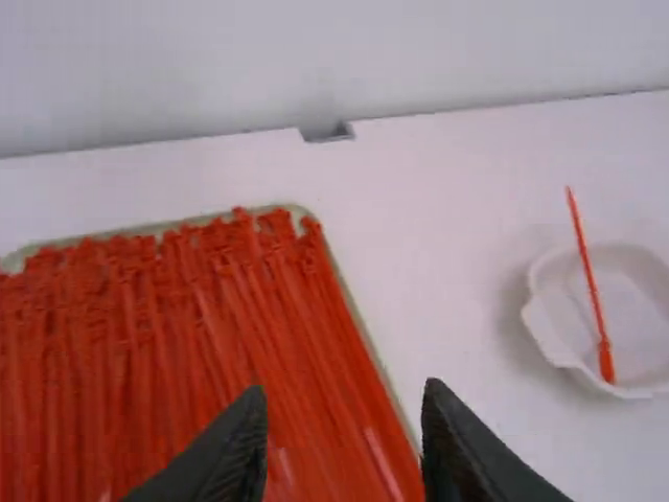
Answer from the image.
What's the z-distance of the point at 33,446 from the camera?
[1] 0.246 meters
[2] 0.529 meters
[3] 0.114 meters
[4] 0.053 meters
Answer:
1
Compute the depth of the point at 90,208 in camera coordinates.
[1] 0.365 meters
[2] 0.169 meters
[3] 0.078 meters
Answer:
1
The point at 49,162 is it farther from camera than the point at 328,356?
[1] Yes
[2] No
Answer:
1
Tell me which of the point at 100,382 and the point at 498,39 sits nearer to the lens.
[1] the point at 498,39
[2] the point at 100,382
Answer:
2
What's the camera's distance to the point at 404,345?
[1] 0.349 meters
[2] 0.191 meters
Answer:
1
